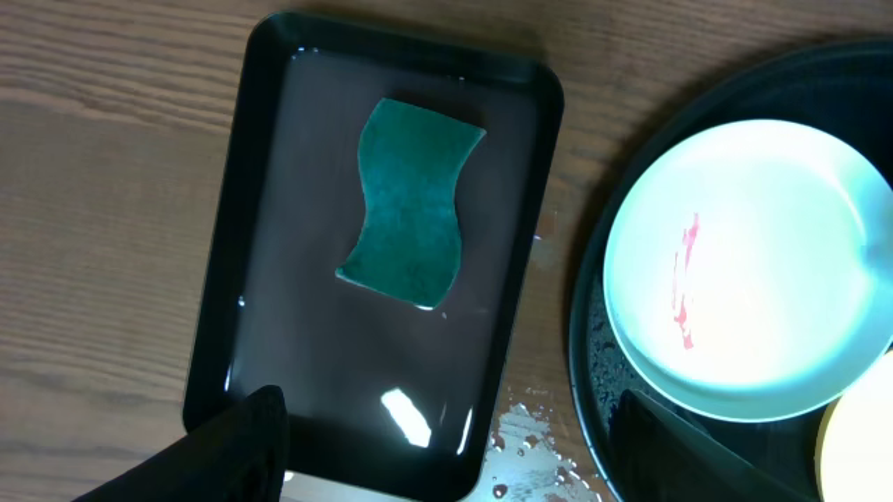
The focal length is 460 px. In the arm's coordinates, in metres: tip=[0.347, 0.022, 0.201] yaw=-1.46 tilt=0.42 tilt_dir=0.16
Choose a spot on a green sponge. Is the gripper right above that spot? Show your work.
Green sponge: at (416, 144)
Spot straight below the gripper: (454, 292)
Offset right in the picture ≈ -0.024 m
Offset up in the picture ≈ 0.091 m
Picture right, in the arm's axes = (cos(yaw), sin(yaw)) = (cos(-1.46), sin(-1.46)) = (0.111, -0.994)
Picture up, in the arm's axes = (-sin(yaw), cos(yaw)) = (0.994, 0.111)
Move = offset right × picture right + offset up × picture up = -0.024 × (0.111, -0.994) + 0.091 × (0.994, 0.111) = (0.088, 0.034) m
Goal = tip + move = (0.347, 0.022) + (0.088, 0.034) = (0.435, 0.056) m
Length of the move = √(0.088² + 0.034²) = 0.094 m
Lined up (within 0.02 m)? 0.094 ≥ 0.02, so no
